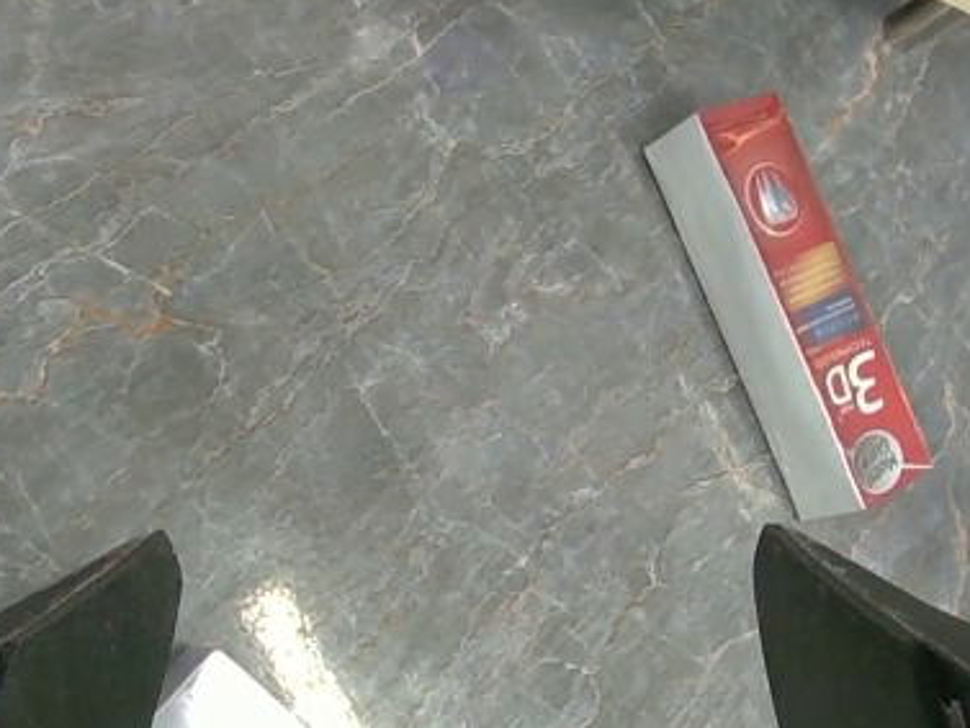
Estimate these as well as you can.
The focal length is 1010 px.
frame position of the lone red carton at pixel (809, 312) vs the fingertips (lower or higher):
higher
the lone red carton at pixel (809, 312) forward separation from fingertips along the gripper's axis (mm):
256
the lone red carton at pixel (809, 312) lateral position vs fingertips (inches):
6.1 right
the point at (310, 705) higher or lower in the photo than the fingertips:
lower
